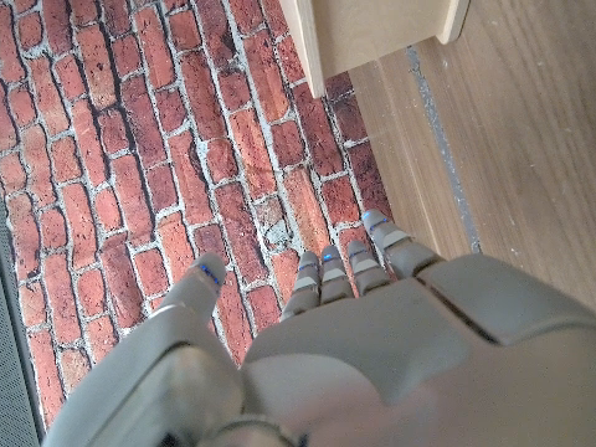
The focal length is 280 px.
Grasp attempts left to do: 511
Question: Depth reading at the spot at pixel 486,211? (Unit: cm) Answer in a sentence.
Answer: It's 23.7 cm away.

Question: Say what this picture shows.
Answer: It shows a grey robotic hand held above a red brick-patterned covering next to a wood-grain surface, with a pale wooden object at the top.

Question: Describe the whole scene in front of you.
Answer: A grey robotic hand with several fingers reaches over a surface covered with a red brick pattern. Beside the pattern is a brown wood-grain surface with a grey line running along it. Part of a pale wooden object is visible at the top.

Question: Determine whether the point seen at 380,30 is positioned at a distance of less than 30 cm from the camera.
Answer: yes

Question: Is the spot at pixel 520,258 nearer to the camera than the spot at pixel 217,31, or the other way round? Answer in a sentence.
Answer: The nearer one is the spot at pixel 520,258.

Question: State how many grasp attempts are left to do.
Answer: There are 511 grasp attempts left to do.

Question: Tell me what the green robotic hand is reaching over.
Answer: The robotic hand is grey, not green, and it is over a red brick-patterned surface.

